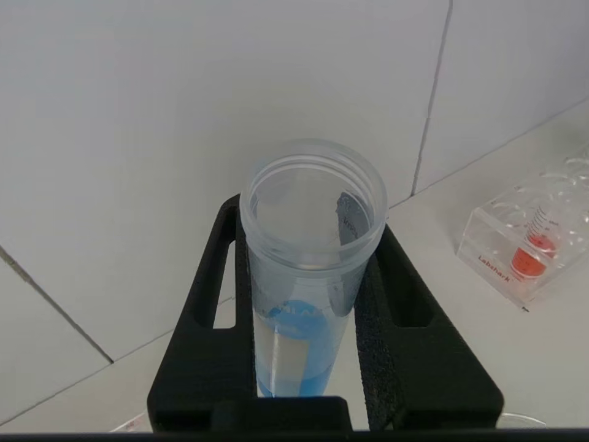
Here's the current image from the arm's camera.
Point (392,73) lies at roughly 0.370 m from the camera.
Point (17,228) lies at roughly 0.251 m from the camera.
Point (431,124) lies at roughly 0.450 m from the camera.
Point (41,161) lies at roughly 0.236 m from the camera.
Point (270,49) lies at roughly 0.285 m from the camera.
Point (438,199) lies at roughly 0.521 m from the camera.
